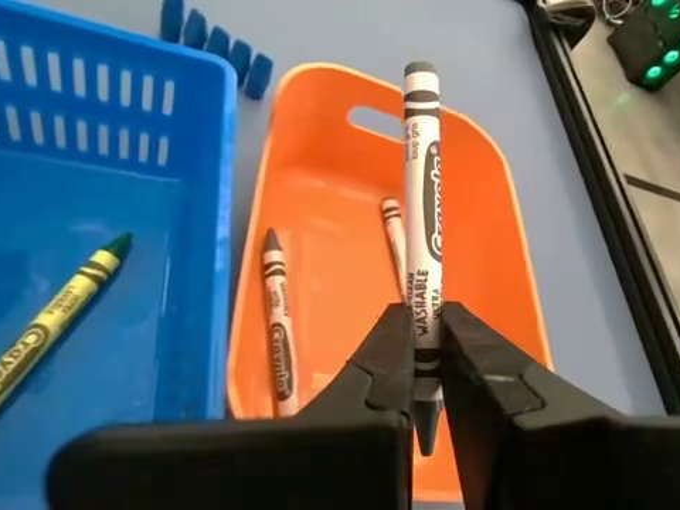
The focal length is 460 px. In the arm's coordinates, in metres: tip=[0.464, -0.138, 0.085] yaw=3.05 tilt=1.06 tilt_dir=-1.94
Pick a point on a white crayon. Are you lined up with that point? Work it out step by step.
White crayon: at (282, 352)
Spot straight below the gripper: (309, 425)
Gap right in the image ≈ -0.015 m
Gap up in the image ≈ 0.023 m
Image right, in the arm's axes = (cos(yaw), sin(yaw)) = (cos(3.05), sin(3.05)) = (-0.996, 0.091)
Image up, in the arm's axes = (-sin(yaw), cos(yaw)) = (-0.091, -0.996)
Move = gap right × image right + gap up × image up = -0.015 × (-0.996, 0.091) + 0.023 × (-0.091, -0.996) = (0.013, -0.024) m
New position = tip + move = (0.464, -0.138) + (0.013, -0.024) = (0.477, -0.162) m
Distance to move = √(0.013² + (-0.024)²) = 0.027 m
Lined up (within 0.02 m)? 0.027 ≥ 0.02, so no
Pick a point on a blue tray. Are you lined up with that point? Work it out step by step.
Blue tray: at (81, 111)
Spot straight below the gripper: (309, 425)
Gap right in the image ≈ -0.105 m
Gap up in the image ≈ 0.090 m
Image right, in the arm's axes = (cos(yaw), sin(yaw)) = (cos(3.05), sin(3.05)) = (-0.996, 0.091)
Image up, in the arm's axes = (-sin(yaw), cos(yaw)) = (-0.091, -0.996)
Move = gap right × image right + gap up × image up = -0.105 × (-0.996, 0.091) + 0.090 × (-0.091, -0.996) = (0.096, -0.099) m
New position = tip + move = (0.464, -0.138) + (0.096, -0.099) = (0.560, -0.237) m
Distance to move = √(0.096² + (-0.099)²) = 0.138 m
Lined up (within 0.02 m)? 0.138 ≥ 0.02, so no
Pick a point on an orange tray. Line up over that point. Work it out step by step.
Orange tray: at (332, 163)
Spot straight below the gripper: (309, 425)
Gap right in the image ≈ -0.006 m (as if seen from straight overhead; perspective puts the point's pixel right of the landing spot)
Gap up in the image ≈ 0.118 m
Image right, in the arm's axes = (cos(yaw), sin(yaw)) = (cos(3.05), sin(3.05)) = (-0.996, 0.091)
Image up, in the arm's axes = (-sin(yaw), cos(yaw)) = (-0.091, -0.996)
Move = gap right × image right + gap up × image up = -0.006 × (-0.996, 0.091) + 0.118 × (-0.091, -0.996) = (-0.005, -0.118) m
New position = tip + move = (0.464, -0.138) + (-0.005, -0.118) = (0.459, -0.256) m
Distance to move = √((-0.005)² + (-0.118)²) = 0.118 m
Lined up already (within 0.02 m)? 0.118 ≥ 0.02, so no
